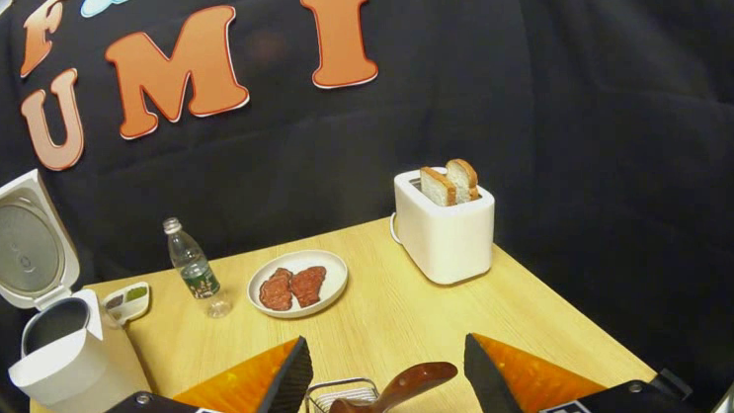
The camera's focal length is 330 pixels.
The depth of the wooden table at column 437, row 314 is 444 millimeters.
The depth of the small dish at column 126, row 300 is 570 millimeters.
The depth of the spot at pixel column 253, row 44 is 610 millimeters.
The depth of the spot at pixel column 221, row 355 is 421 millimeters.
